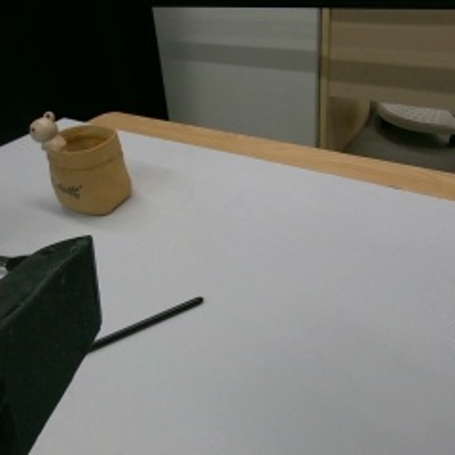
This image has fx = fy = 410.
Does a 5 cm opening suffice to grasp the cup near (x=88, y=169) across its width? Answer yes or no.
no
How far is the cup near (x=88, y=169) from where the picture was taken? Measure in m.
Looks like 0.41 m.
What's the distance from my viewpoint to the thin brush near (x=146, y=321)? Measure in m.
0.31 m, roughly.
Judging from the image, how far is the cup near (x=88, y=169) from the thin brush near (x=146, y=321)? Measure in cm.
Estimated: 18 cm.
